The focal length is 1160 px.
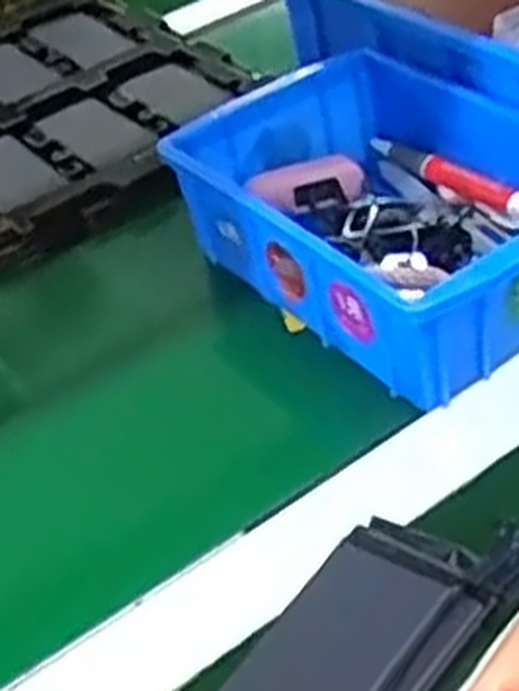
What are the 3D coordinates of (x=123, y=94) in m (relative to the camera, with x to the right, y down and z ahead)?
(-0.081, -0.152, 0.709)

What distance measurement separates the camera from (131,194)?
2.081 ft

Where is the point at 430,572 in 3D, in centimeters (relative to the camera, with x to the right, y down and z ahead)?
(5.6, 7.4, 37.6)

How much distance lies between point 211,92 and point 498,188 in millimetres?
230

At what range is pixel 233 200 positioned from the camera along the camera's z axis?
52.4cm

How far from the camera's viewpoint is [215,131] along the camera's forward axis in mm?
566

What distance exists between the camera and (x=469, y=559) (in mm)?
384

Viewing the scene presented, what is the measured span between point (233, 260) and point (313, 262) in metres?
0.092

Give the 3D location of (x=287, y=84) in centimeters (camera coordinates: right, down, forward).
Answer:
(1.5, -13.1, 58.1)

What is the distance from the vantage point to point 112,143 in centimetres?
67.8

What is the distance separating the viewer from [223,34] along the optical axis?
748 millimetres

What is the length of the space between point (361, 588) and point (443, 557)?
0.098ft

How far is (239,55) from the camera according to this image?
756 millimetres

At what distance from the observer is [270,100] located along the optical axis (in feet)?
1.903

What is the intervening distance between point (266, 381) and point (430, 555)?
0.195 metres

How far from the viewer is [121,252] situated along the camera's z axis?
612mm
